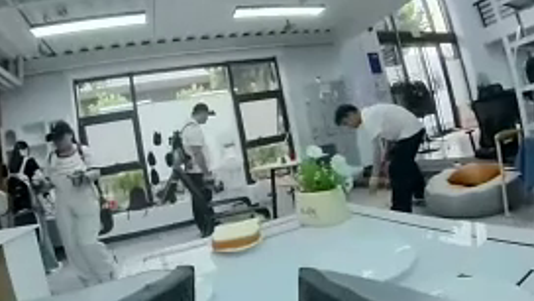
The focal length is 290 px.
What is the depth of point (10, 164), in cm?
278.2
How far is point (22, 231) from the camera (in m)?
1.576
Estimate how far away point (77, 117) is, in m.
4.174
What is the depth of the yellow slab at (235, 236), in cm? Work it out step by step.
Real size ~ 9.9 cm
Opposite edges: (213, 242), (260, 231)
Size in the image = sqrt((260 - 213)**2 + (242 - 231)**2) = 48 px
Distance = focal length * real size / size in the image = 290 * 9.9 / 48 = 59.8 cm
